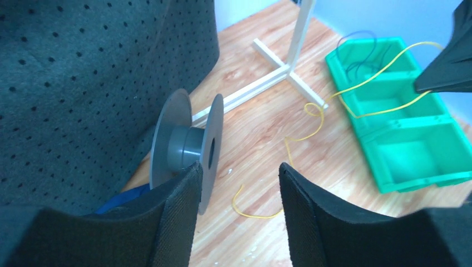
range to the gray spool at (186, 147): 13.3 inches
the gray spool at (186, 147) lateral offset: Left 3.0 inches
